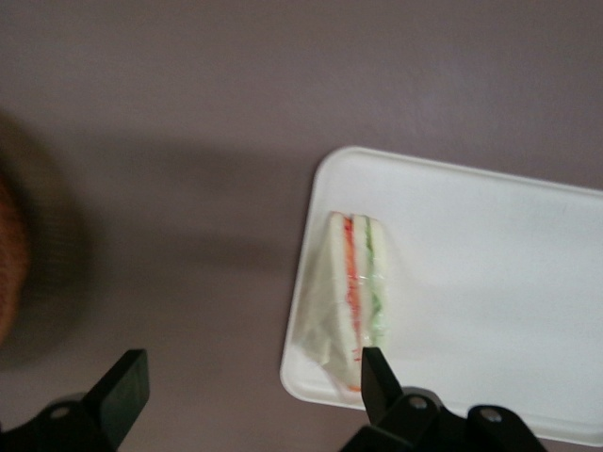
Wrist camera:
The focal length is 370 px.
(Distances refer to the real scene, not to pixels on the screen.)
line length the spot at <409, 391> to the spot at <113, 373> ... 10 cm
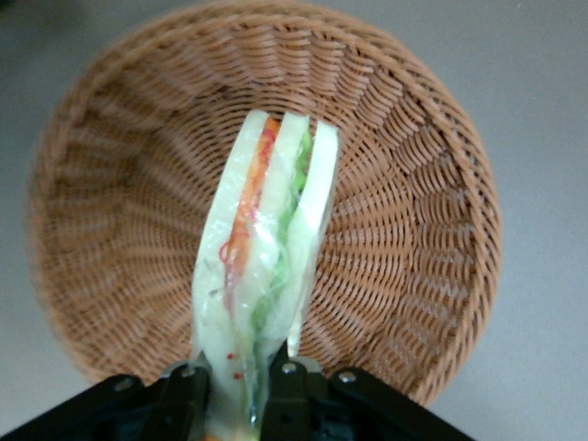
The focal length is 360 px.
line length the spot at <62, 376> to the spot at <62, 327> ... 12 cm
